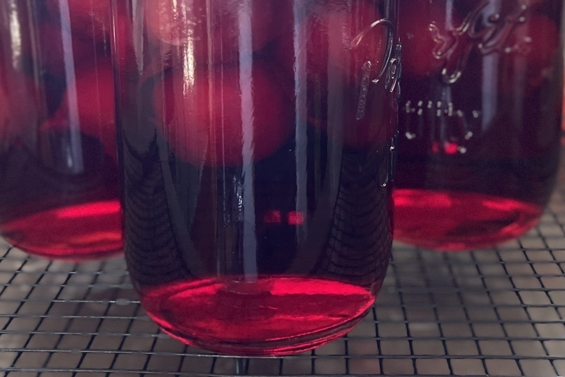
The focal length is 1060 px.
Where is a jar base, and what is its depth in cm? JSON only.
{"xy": [257, 311], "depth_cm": 36.0}
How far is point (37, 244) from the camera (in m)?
0.44
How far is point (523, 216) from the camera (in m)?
0.44
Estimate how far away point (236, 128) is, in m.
0.35
